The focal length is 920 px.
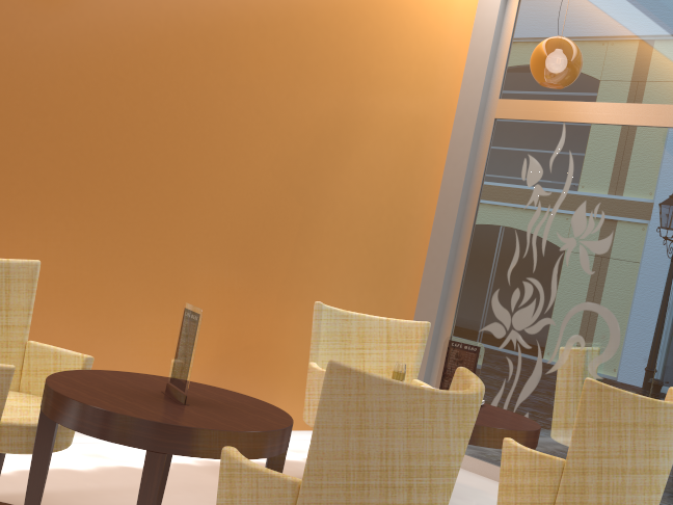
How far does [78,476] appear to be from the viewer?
4425 millimetres

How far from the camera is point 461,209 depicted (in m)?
6.74

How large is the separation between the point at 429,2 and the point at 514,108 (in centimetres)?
96

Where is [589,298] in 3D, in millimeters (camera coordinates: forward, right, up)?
(6008, 1651, -302)

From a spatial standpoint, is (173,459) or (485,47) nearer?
(173,459)

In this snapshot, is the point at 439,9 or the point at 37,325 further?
the point at 439,9

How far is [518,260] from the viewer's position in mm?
6410

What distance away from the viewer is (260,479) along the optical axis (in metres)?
2.50

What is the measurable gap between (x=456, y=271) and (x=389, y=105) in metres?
1.32

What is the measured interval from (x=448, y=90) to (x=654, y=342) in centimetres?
234

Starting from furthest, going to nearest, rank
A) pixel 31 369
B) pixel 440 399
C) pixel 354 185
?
pixel 354 185, pixel 31 369, pixel 440 399

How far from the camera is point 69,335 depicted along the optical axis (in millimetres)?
4776

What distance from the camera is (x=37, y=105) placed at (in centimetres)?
448

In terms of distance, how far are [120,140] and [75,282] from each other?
77 centimetres

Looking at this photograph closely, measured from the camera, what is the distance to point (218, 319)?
5.49m

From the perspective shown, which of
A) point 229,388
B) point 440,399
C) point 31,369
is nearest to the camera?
point 440,399

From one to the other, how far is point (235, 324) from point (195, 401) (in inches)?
91.2

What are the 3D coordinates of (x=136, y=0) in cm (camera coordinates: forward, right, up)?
(479, -103, 130)

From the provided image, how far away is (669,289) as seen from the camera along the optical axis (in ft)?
18.6

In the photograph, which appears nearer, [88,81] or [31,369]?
[31,369]

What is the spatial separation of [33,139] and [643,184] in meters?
3.69

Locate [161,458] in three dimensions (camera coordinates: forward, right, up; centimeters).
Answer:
(282, -54, -63)

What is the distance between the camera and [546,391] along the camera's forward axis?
20.1 feet
